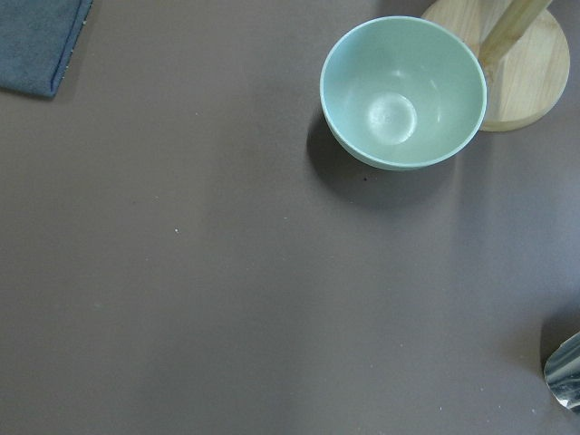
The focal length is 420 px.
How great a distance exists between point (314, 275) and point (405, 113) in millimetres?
169

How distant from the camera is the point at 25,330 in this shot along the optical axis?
355 mm

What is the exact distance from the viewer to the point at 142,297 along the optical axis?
14.20 inches

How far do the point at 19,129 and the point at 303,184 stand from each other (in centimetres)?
27.3

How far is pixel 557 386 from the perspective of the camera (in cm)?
33.5

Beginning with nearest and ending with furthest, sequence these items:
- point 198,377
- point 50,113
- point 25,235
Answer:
point 198,377 < point 25,235 < point 50,113

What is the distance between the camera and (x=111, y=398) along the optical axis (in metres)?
0.344

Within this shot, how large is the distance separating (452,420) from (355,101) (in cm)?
28.2

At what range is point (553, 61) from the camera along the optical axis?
0.390m

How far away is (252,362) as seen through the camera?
1.144ft

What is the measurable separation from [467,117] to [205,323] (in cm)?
27.7

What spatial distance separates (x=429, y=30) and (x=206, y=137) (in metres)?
0.215

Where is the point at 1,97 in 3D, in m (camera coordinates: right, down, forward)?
(-0.279, -0.114, 0.401)

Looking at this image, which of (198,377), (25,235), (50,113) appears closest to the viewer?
(198,377)

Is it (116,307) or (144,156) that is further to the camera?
(144,156)

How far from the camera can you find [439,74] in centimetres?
36.7

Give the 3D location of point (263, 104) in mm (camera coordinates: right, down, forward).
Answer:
(-26, -106, 397)

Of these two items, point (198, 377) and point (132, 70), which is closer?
point (198, 377)

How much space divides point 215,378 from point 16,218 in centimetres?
22.8

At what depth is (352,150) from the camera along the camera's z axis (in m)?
0.338

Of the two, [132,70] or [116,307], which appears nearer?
[116,307]

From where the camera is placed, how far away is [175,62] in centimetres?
40.7

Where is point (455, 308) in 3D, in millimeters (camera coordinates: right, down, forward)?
(139, 79, 356)
